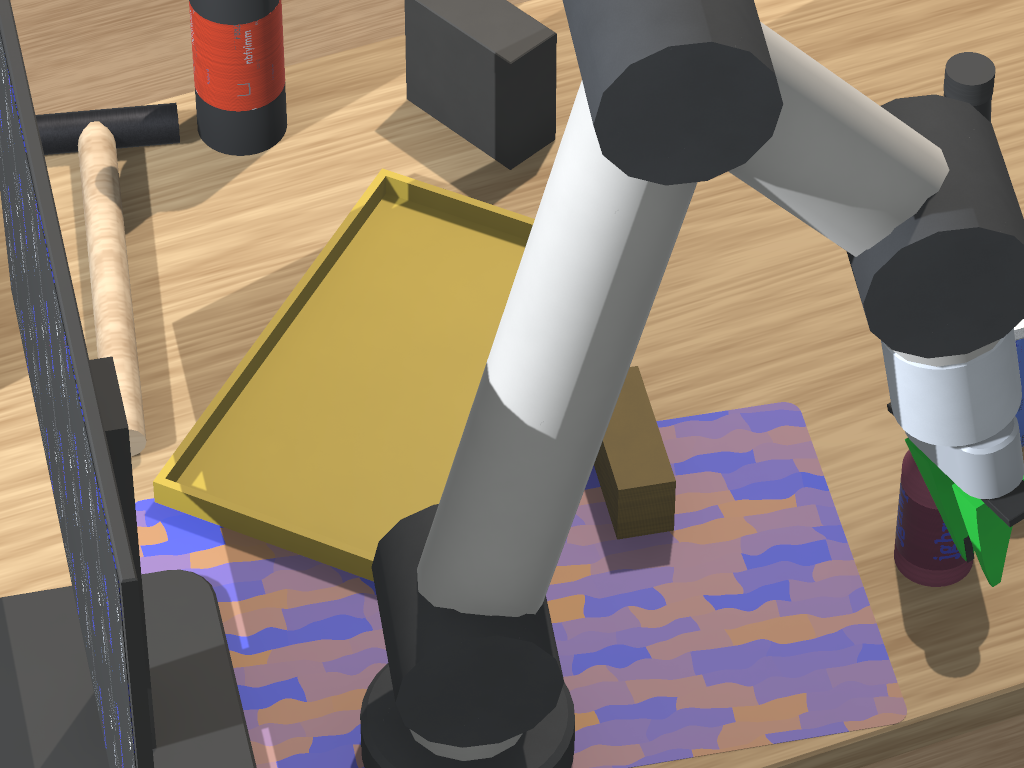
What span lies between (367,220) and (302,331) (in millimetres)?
109

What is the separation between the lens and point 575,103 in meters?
2.272

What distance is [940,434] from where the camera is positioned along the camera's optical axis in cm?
243.2

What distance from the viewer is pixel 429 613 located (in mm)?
2486

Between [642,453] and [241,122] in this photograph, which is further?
[241,122]

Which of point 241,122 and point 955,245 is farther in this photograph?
point 241,122

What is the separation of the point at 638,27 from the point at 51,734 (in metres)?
0.653

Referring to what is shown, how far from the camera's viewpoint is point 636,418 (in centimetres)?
273.9

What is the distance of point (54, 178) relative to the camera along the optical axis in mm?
2954

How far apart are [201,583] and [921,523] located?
0.433 meters

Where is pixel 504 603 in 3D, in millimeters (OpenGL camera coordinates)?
(-4, -121, -2471)

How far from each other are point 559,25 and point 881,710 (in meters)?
0.637

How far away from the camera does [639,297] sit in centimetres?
232.2

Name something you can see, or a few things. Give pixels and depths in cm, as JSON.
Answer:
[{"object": "tray", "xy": [357, 379], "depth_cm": 282.0}, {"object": "block", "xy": [636, 466], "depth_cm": 271.1}]

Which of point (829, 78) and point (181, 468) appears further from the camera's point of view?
point (181, 468)

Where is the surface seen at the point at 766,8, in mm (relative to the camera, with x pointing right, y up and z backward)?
(175, 258, -3073)

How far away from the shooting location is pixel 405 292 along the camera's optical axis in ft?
9.431

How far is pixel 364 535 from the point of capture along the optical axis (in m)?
2.728
